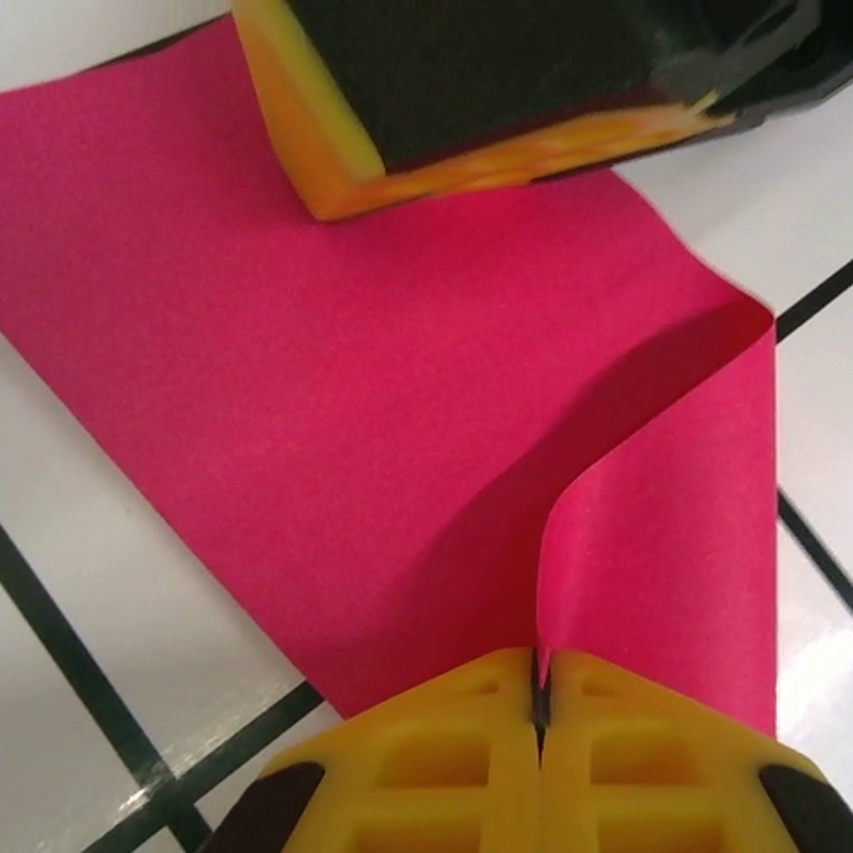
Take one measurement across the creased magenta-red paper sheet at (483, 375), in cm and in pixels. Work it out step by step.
Physical size ≈ 11.7 cm
Edge pixels: (25, 356), (771, 387)
Apparent size = √((771 − 25)² + (387 − 356)²) = 747 px
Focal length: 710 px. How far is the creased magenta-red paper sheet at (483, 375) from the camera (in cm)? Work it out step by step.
Distance = focal length × physical size / apparent size = 710 × 11.7 / 747 = 11.1 cm
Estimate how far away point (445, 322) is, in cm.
11.5
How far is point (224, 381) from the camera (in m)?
0.10
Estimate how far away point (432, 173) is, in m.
0.09
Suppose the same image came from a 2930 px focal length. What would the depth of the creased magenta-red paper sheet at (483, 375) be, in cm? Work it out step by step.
Distance = focal length × physical size / apparent size = 2930 × 11.7 / 747 = 45.9 cm
